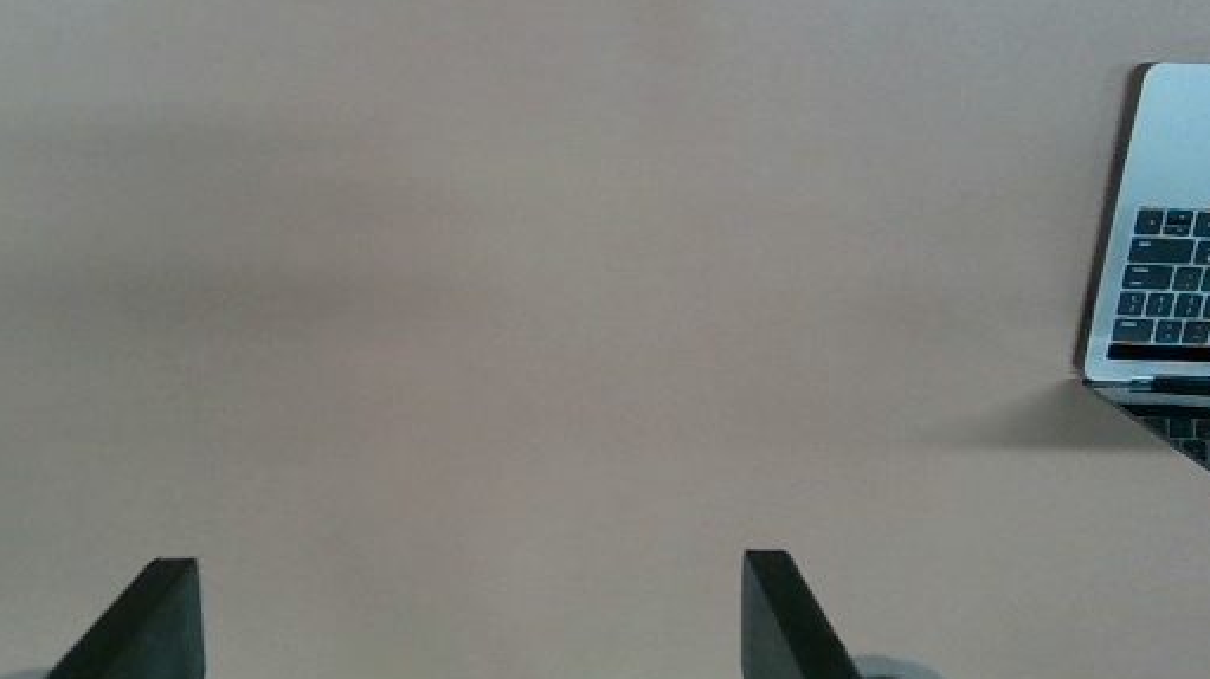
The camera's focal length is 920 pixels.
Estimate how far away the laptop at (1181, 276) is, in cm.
55.4
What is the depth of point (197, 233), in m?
0.590
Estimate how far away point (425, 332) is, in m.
0.607
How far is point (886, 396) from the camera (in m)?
0.617
